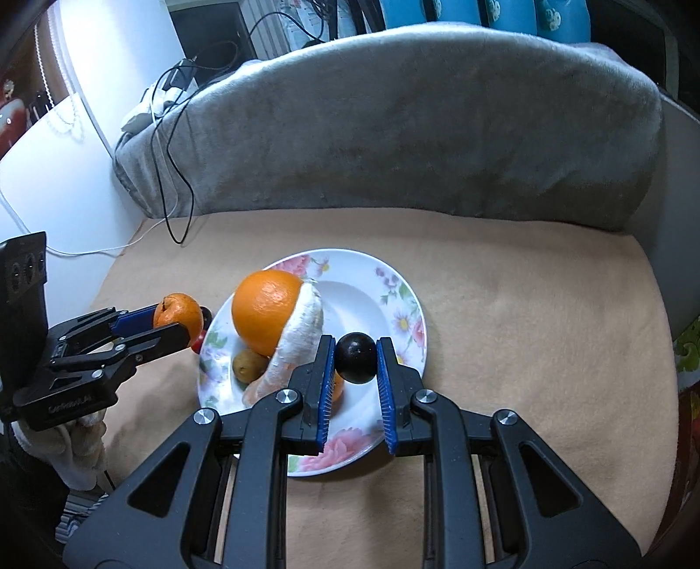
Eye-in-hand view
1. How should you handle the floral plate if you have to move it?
Keep it level and grip gently.
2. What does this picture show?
Two robot grippers are holding small round items near a flowery plate of fruit on a tan surface.
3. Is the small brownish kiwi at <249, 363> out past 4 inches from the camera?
Yep.
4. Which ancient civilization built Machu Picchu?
The Inca built Machu Picchu in the 15th century.
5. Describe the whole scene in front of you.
A white plate with a floral pattern sits on a tan surface, holding an orange and some other food-like items. My gripper is holding a dark round object above the plate, while another gripper on the left holds a small orange fruit. Behind them is a grey fabric-covered backrest with some cables draped over its left side.
